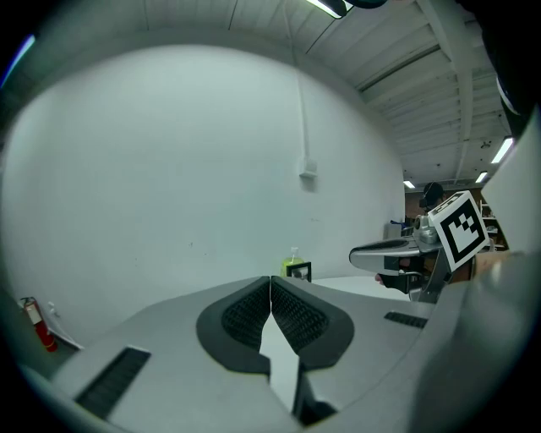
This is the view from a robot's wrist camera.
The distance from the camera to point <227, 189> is 0.51 m.
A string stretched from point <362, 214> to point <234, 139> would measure 1.00 m.
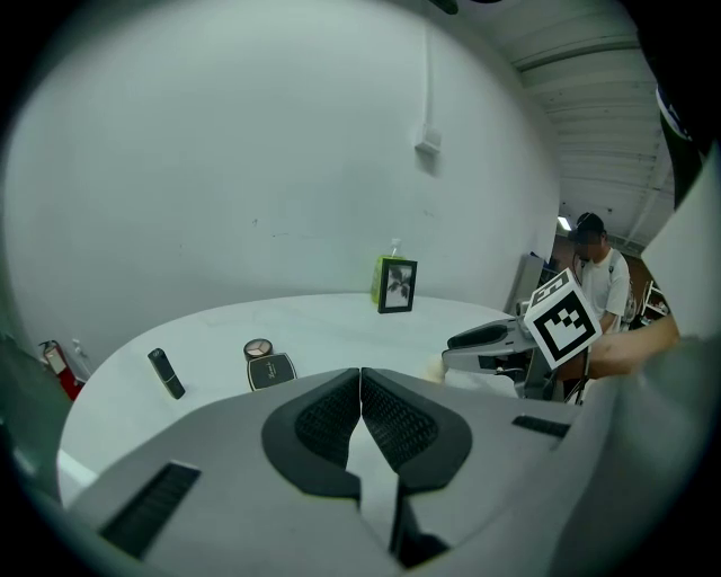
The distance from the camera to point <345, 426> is 0.08 m.
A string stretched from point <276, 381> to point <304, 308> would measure 0.26 m.
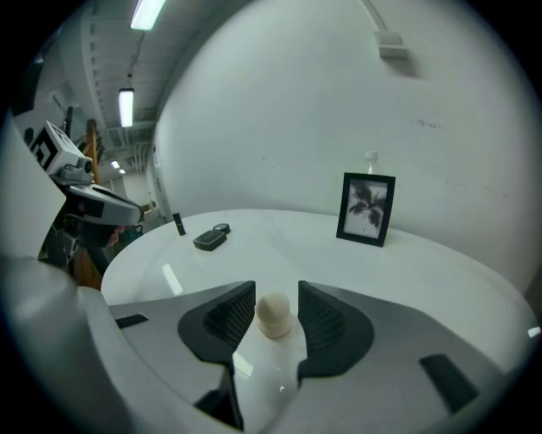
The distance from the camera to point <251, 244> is 0.31 m.
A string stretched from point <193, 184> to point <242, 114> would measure 0.84 m.
